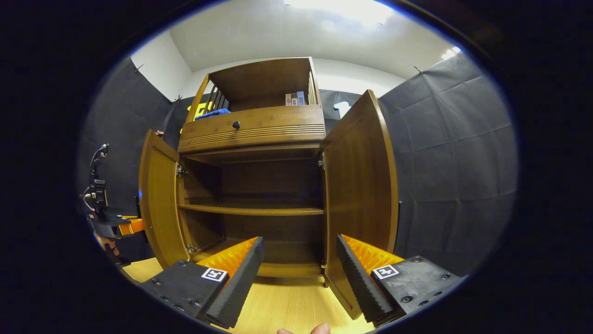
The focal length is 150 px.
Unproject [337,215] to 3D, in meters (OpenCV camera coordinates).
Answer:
(0.093, 0.121, 0.327)

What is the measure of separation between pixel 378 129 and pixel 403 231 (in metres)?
1.029

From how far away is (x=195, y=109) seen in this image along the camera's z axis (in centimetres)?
53.4

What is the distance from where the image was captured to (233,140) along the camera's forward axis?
0.453m

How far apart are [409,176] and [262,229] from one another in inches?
39.67

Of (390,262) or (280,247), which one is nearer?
(390,262)

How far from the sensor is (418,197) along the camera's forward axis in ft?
2.314

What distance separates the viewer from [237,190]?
0.789m

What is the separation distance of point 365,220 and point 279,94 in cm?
101.3

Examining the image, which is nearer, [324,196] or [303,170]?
[324,196]

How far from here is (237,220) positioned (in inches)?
29.57

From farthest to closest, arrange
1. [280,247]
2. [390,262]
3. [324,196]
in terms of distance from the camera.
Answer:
[280,247] → [324,196] → [390,262]

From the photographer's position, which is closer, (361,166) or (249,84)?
(361,166)

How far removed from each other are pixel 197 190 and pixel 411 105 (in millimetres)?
1453

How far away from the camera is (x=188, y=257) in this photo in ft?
1.195

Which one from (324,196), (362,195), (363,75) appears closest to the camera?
(362,195)

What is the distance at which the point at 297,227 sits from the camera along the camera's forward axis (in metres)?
0.744

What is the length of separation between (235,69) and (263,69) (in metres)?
0.169

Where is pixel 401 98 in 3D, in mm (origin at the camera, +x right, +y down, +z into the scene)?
(830, -651, 836)

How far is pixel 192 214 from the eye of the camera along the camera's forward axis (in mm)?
483

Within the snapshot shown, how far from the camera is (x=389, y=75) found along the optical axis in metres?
1.784

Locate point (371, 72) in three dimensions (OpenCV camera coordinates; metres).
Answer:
(1.237, -1.845, 1.725)

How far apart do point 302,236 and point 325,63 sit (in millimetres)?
2528
